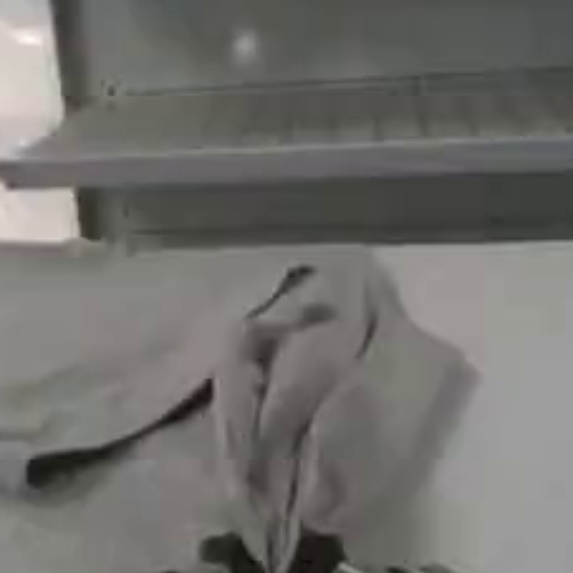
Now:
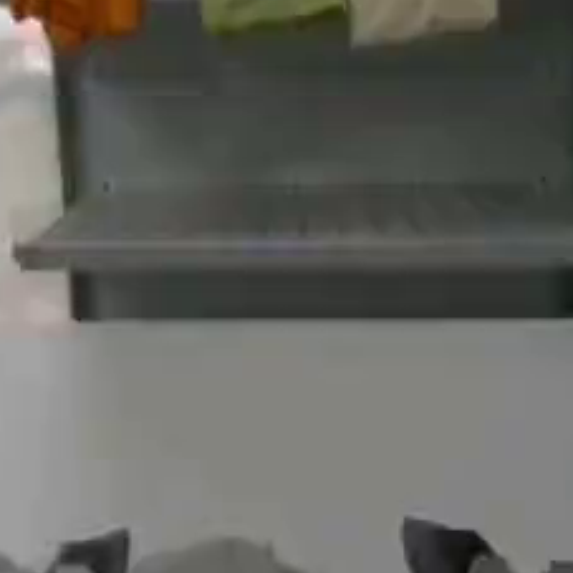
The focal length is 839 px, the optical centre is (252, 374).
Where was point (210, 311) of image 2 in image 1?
[237, 230]
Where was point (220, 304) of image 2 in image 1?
[248, 221]
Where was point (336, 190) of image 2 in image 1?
[378, 84]
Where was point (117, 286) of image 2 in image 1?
[132, 204]
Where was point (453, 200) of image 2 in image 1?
[516, 90]
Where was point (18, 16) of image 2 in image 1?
out of view
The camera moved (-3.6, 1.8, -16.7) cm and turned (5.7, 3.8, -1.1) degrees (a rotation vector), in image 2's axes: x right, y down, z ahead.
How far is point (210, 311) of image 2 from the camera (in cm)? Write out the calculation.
In image 1: (237, 230)
Lens distortion: small
Corrected for the turn = (237, 230) rotated by (-5.7, -3.8, 1.1) degrees = (184, 314)
Disparity in x = 184 - 210 = -26 px
Pixels from centre = 184 - 252 = -68 px
Depth = (focal length · move right - pixels from centre · move ahead) / disparity = (839 · (-3.6) - (-68) · (-16.7)) / (-26) = (-3020.4 - 1135.6) / (-26) = -4156 / (-26) = 159.8 cm
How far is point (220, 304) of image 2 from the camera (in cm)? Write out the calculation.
In image 1: (248, 221)
Lens distortion: small
Corrected for the turn = (248, 221) rotated by (-5.7, -3.8, 1.1) degrees = (195, 305)
Disparity in x = 195 - 220 = -25 px
Pixels from centre = 195 - 252 = -57 px
Depth = (focal length · move right - pixels from centre · move ahead) / disparity = (839 · (-3.6) - (-57) · (-16.7)) / (-25) = (-3020.4 - 951.9) / (-25) = -3972.3 / (-25) = 158.9 cm
